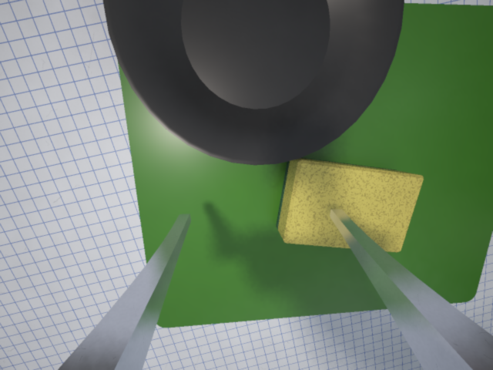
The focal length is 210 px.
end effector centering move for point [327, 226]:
right 0.051 m / down 0.019 m
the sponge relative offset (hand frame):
right 0.066 m / up 0.005 m / forward 0.020 m
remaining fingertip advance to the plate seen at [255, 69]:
0.056 m
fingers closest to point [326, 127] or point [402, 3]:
point [326, 127]
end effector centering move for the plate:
left 0.001 m / up 0.084 m
